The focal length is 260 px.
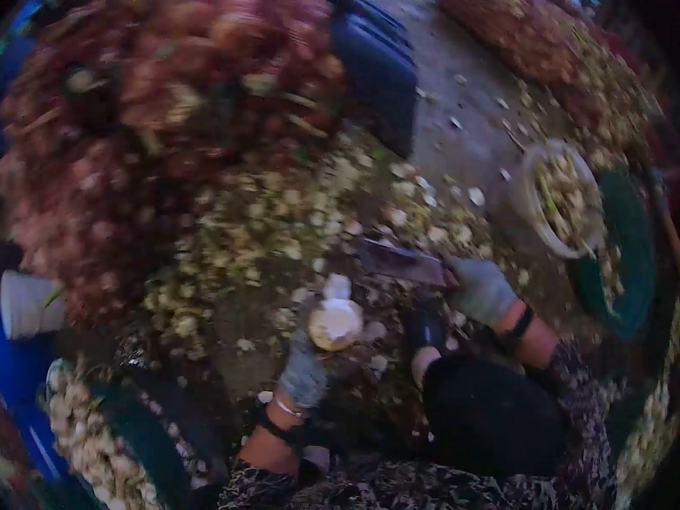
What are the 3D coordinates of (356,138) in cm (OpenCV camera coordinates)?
(5.0, -32.0, 66.7)

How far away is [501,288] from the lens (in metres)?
0.33

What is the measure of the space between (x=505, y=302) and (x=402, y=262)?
17.1 centimetres

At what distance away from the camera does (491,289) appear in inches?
12.99

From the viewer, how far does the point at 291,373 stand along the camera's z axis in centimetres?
28.1

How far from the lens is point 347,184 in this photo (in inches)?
26.19

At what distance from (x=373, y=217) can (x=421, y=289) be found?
0.21 m

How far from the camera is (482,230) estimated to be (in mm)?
609

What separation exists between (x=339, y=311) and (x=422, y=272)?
133 mm

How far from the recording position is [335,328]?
0.26 m

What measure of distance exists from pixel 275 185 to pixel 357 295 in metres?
0.34

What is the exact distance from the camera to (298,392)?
269 millimetres

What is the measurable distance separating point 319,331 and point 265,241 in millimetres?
418

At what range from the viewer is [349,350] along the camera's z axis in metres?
0.26

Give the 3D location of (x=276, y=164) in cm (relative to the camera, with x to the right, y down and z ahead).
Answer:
(-15.7, -22.9, 62.1)

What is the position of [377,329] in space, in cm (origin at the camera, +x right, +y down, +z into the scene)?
(9.0, 17.5, 59.3)

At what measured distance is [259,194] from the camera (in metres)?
0.60
